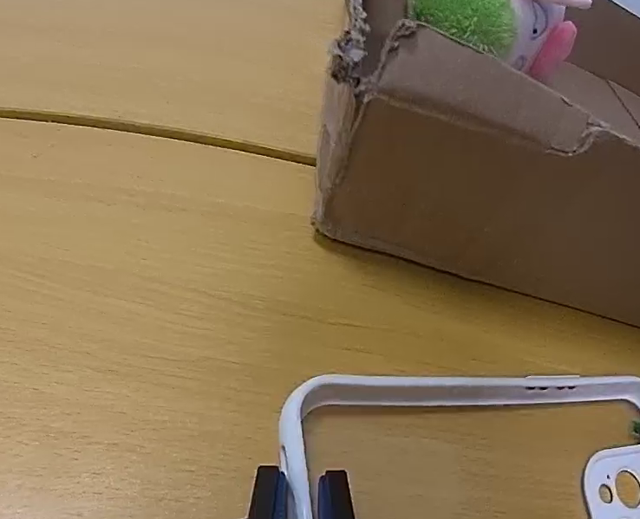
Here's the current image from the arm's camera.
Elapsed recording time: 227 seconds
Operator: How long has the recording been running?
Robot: 227 seconds
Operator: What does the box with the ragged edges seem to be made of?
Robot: It seems to be made of brown cardboard.
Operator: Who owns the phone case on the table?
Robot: The photo can't tell.
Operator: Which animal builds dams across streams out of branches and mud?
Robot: Beavers build dams out of branches and mud.
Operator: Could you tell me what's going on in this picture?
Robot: Two dark gripper fingers are at the edge of a white, see-through phone case on a wooden surface, near a worn box holding something green and pink.
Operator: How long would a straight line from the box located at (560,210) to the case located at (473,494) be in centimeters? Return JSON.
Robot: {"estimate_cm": 9.3}
